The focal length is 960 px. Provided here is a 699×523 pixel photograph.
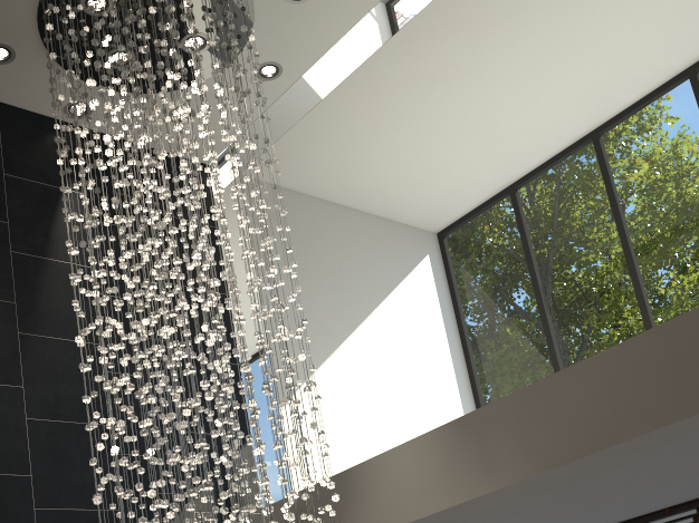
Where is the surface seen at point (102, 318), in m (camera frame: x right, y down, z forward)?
(-1.32, 0.30, 5.14)

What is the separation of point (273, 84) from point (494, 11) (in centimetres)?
154

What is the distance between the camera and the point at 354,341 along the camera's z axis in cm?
789

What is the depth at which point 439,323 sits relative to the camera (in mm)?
8780

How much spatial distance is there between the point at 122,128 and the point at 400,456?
2.75 m

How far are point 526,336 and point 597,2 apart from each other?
273cm

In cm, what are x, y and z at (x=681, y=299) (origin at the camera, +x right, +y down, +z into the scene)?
(249, 30, 740)

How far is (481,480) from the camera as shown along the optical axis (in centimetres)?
549

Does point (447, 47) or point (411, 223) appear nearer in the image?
point (447, 47)

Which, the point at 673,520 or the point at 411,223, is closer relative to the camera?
the point at 673,520

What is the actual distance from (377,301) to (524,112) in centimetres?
189

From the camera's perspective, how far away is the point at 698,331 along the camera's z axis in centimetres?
473

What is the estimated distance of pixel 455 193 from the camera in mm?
8785

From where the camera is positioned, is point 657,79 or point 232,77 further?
point 657,79

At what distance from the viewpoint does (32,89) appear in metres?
6.57

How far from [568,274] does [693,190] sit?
3.88 feet

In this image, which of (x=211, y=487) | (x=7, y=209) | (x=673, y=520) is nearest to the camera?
(x=211, y=487)

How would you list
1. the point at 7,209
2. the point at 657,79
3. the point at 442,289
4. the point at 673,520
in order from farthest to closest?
the point at 442,289, the point at 657,79, the point at 673,520, the point at 7,209

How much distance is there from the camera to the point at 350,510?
20.5ft

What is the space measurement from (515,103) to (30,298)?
3.93 m

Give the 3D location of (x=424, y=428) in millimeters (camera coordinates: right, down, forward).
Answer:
(635, 1390, 7988)

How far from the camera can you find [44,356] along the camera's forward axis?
589 centimetres

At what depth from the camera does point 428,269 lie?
9.03 m
